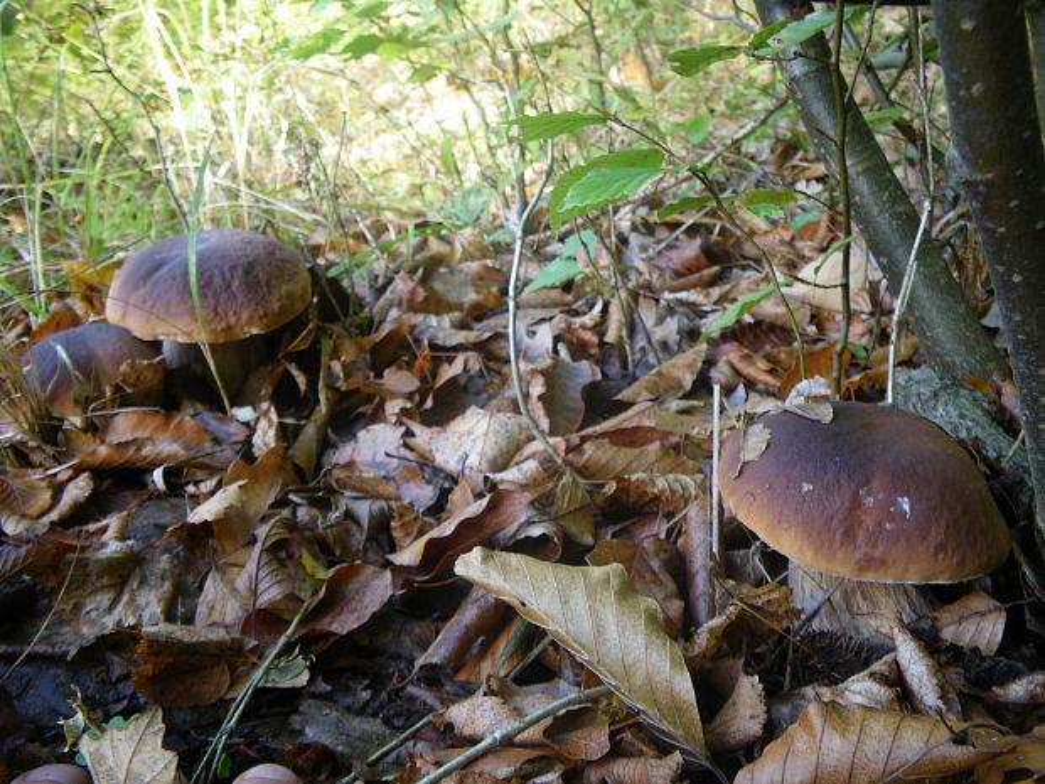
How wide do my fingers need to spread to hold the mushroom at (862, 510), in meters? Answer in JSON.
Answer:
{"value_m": 0.099}
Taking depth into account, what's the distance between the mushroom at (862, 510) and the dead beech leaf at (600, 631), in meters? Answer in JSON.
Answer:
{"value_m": 0.094}
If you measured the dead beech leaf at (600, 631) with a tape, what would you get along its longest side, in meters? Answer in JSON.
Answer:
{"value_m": 0.100}
